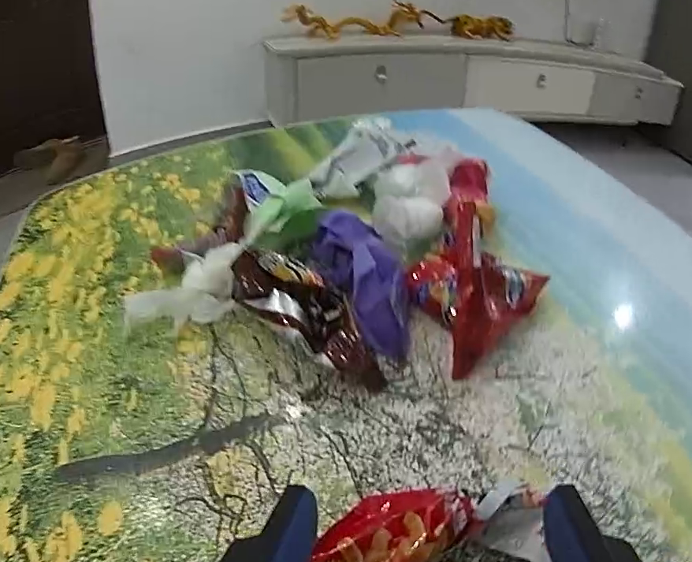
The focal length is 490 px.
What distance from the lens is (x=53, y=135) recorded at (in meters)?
1.94

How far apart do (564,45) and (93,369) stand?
220.9 centimetres

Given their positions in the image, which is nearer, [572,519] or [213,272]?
[572,519]

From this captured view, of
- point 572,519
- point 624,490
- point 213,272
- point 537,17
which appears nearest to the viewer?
point 572,519

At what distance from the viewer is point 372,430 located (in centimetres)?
20.7

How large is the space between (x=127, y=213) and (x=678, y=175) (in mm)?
2149

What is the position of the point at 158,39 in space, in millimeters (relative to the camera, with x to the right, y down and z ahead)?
(-675, -854, 1447)

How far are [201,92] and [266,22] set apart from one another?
332 mm

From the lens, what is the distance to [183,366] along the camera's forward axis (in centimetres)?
24.4

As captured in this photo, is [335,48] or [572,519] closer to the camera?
[572,519]

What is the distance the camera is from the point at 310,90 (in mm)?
1440

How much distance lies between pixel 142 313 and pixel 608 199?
0.39 meters

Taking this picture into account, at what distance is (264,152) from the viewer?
47.2cm

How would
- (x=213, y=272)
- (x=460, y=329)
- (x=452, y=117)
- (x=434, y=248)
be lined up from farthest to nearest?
(x=452, y=117) > (x=434, y=248) > (x=213, y=272) > (x=460, y=329)

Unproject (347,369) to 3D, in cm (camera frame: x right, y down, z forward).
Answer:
(0.1, 4.1, 22.2)

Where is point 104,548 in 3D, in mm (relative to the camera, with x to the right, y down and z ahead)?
(-107, 104, 162)

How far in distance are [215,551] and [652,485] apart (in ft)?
0.62

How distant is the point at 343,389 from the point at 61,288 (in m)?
0.23

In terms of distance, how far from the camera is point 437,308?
25.6cm

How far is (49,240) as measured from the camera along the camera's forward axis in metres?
0.37

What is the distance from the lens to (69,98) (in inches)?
73.92

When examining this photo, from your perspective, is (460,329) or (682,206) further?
(682,206)

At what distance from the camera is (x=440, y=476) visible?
18.5 centimetres
